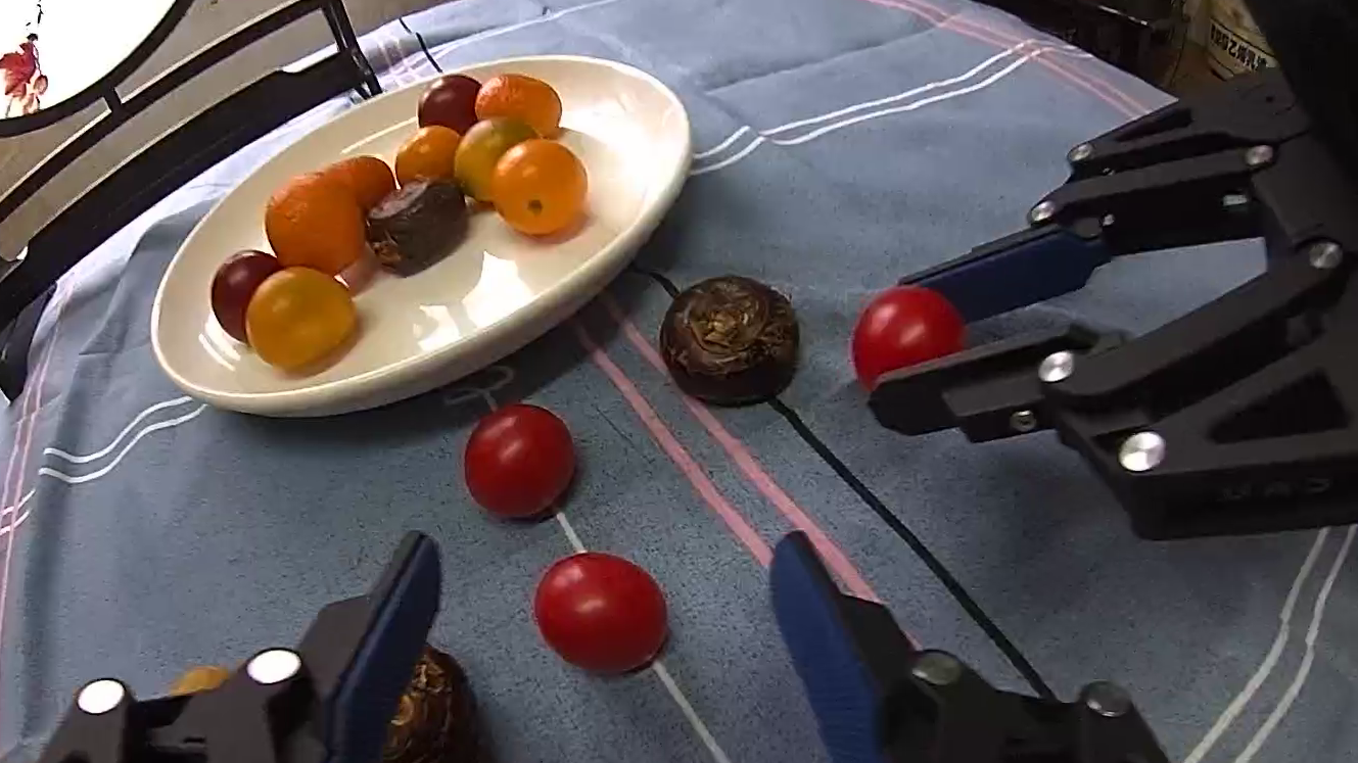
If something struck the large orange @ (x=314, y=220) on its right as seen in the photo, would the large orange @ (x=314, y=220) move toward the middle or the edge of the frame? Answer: the edge
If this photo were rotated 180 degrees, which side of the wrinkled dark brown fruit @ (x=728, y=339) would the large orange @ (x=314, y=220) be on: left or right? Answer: right
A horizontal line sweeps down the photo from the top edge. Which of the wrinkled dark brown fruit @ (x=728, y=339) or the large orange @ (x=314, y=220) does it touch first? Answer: the large orange
